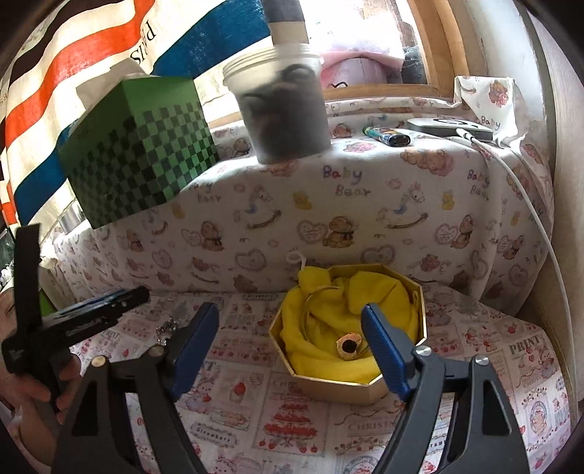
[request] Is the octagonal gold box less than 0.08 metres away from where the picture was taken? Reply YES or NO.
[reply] NO
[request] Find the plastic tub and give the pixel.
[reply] x=285, y=109
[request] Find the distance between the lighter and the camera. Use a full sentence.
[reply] Along the camera's viewing axis, the lighter is 0.167 metres out.
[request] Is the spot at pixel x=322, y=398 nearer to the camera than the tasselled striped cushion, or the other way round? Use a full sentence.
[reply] The camera can't see the tasselled striped cushion from here.
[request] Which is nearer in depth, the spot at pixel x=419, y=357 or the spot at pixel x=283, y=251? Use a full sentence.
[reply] Between the spot at pixel x=419, y=357 and the spot at pixel x=283, y=251, the one more in the foreground is the spot at pixel x=419, y=357.
